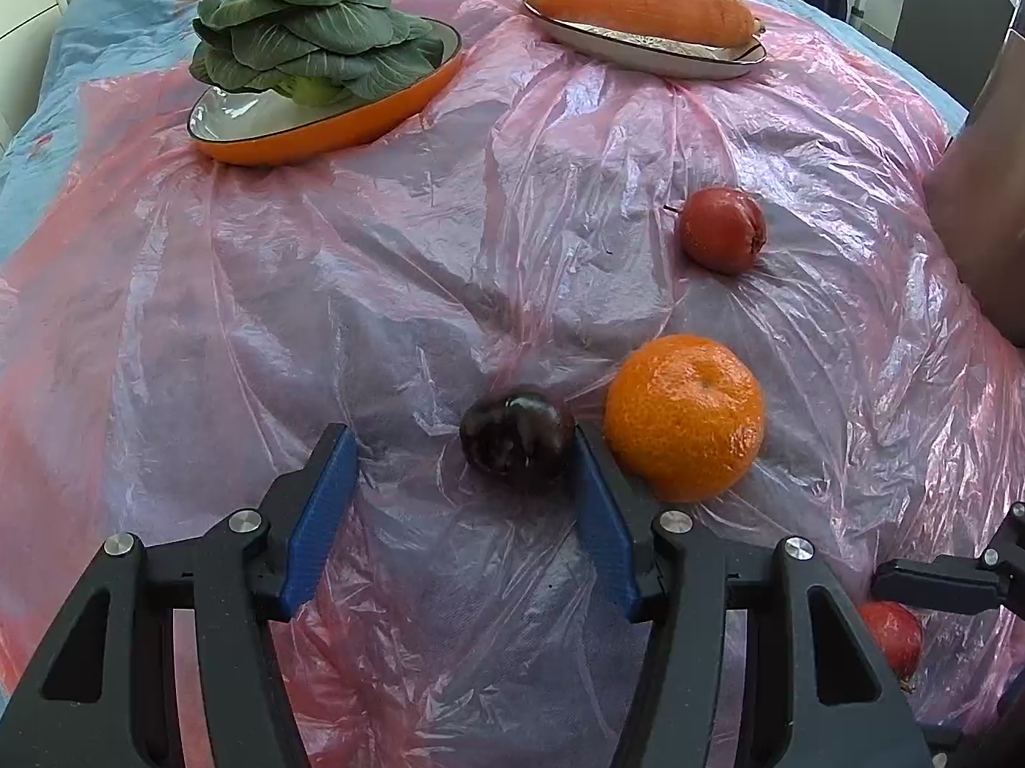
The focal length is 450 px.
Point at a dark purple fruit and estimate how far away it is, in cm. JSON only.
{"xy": [518, 436], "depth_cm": 10.3}
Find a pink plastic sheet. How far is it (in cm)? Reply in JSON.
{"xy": [167, 347], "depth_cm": 13.0}
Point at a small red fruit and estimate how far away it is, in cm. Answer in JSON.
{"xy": [721, 221], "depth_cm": 13.0}
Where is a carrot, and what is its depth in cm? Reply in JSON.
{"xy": [697, 16], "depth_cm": 23.4}
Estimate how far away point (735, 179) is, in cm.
15.8
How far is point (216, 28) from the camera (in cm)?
17.2
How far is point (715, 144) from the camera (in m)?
0.173
